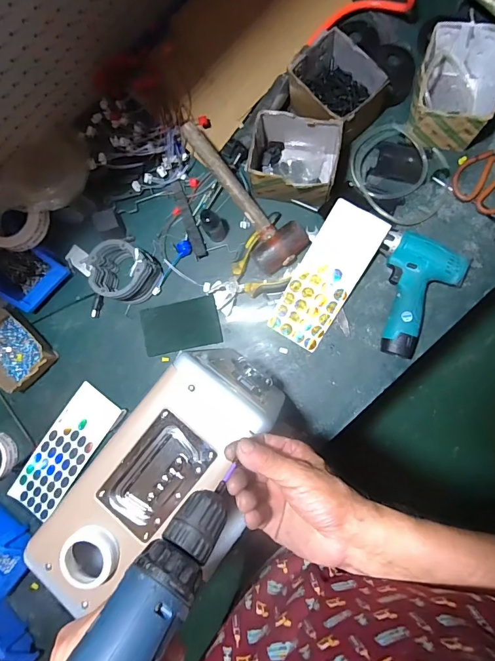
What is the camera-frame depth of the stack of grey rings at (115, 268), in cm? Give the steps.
Edge pixels: (89, 271), (161, 271)
Actual span parallel to the image plane ≈ 13.1 cm
Span in pixels = 161 − 89 = 72 px
Focal length ≈ 380 px
Distance = focal length × actual span ÷ span in pixels = 380 × 13.1 ÷ 72 = 69.1 cm
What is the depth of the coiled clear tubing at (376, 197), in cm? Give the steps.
Edge pixels: (360, 144), (439, 209)
Actual span parallel to the image plane ≈ 17.7 cm
Span in pixels = √((439 − 360)² + (209 − 144)²) = 102 px
Distance = focal length × actual span ÷ span in pixels = 380 × 17.7 ÷ 102 = 65.9 cm
